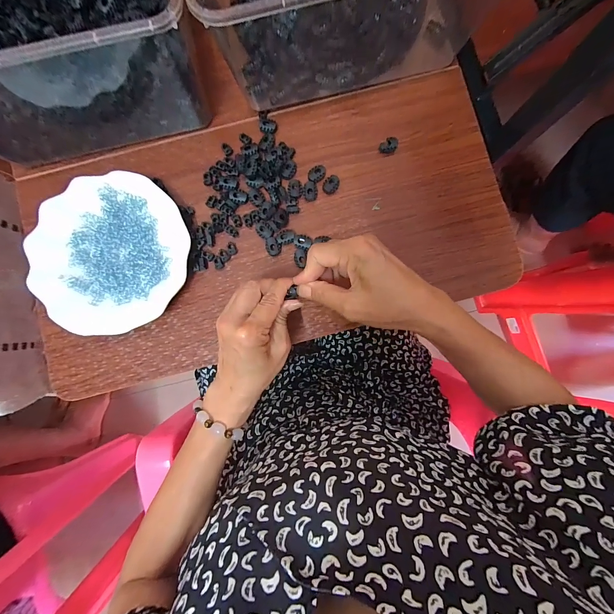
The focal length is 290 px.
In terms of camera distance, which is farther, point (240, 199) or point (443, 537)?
point (240, 199)

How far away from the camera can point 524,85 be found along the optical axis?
1.151ft

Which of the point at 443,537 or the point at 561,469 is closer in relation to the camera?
the point at 443,537

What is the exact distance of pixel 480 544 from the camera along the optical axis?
16.4 centimetres

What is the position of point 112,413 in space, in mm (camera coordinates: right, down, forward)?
(-563, 307, 855)

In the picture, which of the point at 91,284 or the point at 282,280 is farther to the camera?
the point at 91,284

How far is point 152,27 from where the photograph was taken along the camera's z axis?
226 millimetres

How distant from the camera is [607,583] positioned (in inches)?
6.19

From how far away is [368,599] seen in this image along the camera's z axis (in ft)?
0.527

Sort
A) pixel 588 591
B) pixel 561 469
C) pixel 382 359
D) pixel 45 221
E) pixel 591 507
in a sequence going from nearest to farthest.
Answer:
pixel 588 591 → pixel 591 507 → pixel 561 469 → pixel 45 221 → pixel 382 359

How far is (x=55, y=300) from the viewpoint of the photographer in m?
0.335

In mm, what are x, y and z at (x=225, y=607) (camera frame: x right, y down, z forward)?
(-46, 171, 170)

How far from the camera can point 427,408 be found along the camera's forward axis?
0.466m

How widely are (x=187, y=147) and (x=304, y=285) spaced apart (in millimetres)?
266

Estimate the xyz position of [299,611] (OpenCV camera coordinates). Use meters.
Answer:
(-0.004, 0.170, 0.166)

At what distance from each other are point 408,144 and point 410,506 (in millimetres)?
378

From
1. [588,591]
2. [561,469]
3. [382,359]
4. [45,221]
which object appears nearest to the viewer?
[588,591]

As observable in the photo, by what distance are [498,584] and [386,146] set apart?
395 mm

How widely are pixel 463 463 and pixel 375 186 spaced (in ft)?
1.015

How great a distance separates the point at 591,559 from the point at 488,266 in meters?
0.268

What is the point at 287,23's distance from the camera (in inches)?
12.93

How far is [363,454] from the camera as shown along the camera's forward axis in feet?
0.757

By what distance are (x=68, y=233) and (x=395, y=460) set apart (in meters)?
0.427
